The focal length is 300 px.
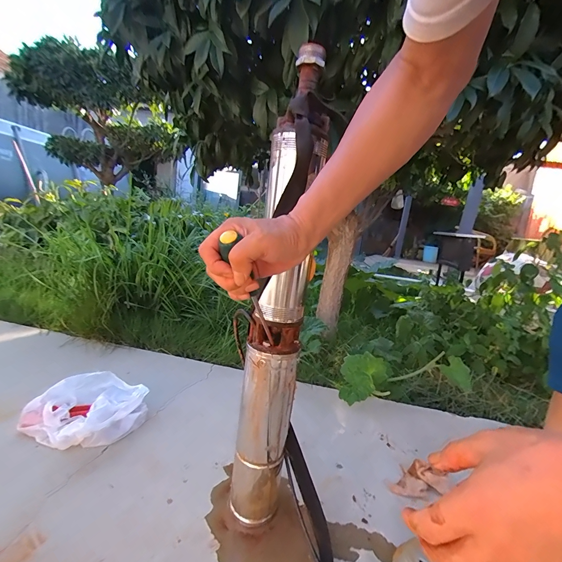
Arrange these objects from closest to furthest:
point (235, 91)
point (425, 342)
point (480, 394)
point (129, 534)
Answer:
point (129, 534)
point (235, 91)
point (480, 394)
point (425, 342)

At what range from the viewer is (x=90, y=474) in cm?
59.2

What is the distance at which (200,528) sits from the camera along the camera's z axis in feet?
1.710

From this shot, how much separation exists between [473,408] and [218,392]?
0.842m

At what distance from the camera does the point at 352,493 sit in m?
0.630

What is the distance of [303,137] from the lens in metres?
0.377

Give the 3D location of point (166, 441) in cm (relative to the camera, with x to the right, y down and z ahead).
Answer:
(-26.1, 36.6, 69.0)

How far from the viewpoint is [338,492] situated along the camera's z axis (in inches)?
24.74

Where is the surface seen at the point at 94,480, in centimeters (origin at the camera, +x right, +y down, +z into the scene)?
(-35.6, 38.1, 57.8)

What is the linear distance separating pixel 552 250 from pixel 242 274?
136.3cm

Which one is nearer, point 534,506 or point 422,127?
point 534,506

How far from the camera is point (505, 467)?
20.4cm

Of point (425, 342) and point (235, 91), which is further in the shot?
point (425, 342)

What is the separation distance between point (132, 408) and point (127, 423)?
36 mm

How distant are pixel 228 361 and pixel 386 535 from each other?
658 mm

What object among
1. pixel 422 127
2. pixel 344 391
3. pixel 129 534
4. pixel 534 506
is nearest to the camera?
pixel 534 506

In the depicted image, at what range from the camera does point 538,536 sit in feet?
0.608

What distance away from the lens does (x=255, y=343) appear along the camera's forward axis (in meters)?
0.485

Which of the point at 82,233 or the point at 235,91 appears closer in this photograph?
the point at 235,91

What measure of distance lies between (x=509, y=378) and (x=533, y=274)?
408 millimetres

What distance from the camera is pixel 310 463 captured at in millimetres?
690

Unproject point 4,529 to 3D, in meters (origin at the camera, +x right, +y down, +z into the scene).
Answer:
(-0.438, 0.394, 0.480)

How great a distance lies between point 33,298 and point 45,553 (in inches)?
40.57
